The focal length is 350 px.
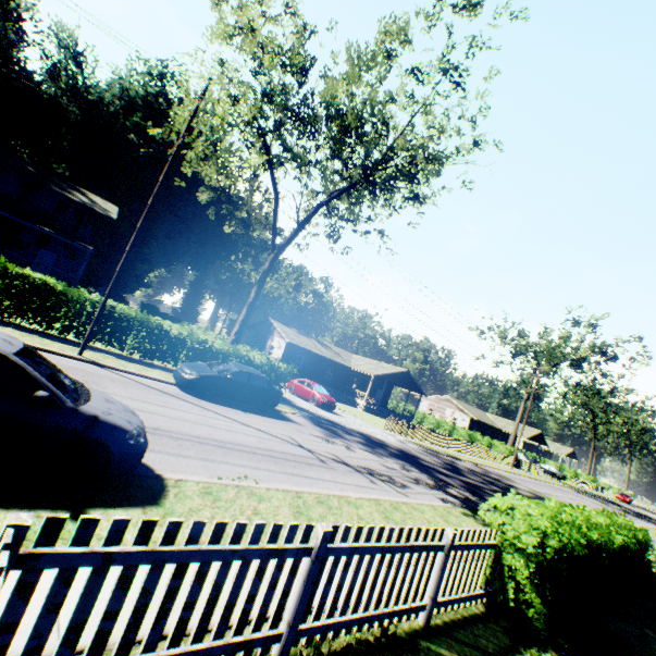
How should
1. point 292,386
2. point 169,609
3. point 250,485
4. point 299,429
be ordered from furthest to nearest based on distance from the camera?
point 292,386
point 299,429
point 250,485
point 169,609

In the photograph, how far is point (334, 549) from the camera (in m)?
3.68

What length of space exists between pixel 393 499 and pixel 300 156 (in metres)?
20.3

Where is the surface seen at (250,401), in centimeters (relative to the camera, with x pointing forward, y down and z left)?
(1571, 333, 350)

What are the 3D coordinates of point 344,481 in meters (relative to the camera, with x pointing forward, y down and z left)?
(10.24, 4.46, -0.46)

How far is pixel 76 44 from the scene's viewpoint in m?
47.0

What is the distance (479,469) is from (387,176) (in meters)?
22.6

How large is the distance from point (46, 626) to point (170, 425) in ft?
23.8

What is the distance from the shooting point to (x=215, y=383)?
1434 cm

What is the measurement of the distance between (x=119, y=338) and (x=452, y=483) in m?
17.0

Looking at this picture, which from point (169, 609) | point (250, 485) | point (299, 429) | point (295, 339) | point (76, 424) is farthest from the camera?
point (295, 339)

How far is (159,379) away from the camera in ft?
46.2

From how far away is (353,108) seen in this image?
17597mm

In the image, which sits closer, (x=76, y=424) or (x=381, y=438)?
(x=76, y=424)

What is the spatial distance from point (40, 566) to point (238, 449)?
7422 millimetres

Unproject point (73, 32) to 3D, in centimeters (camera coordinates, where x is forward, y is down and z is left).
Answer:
(4603, -4034, 3475)

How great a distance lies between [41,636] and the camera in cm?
223

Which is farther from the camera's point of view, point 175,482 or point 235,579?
point 175,482

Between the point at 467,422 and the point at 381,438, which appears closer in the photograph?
the point at 381,438

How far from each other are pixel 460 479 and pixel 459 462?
331 inches

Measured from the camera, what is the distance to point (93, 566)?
7.62 feet

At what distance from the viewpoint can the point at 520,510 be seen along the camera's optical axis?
6279 mm

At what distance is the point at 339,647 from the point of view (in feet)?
12.8
